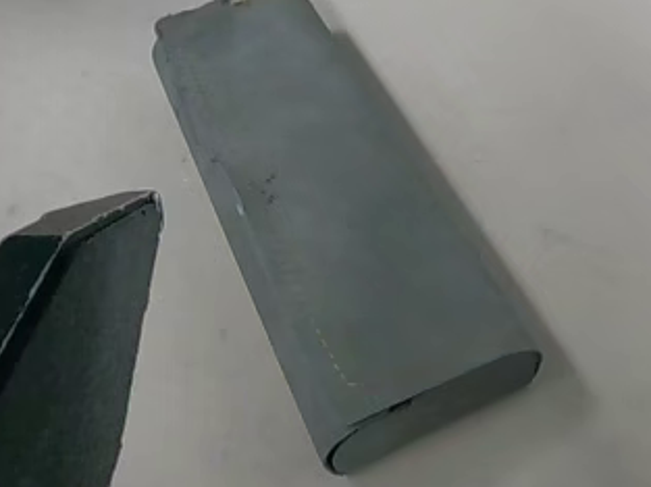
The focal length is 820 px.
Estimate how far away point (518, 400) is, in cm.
21.5
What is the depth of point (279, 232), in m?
0.218
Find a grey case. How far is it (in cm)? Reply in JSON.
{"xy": [392, 321], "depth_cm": 19.7}
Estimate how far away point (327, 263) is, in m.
0.210
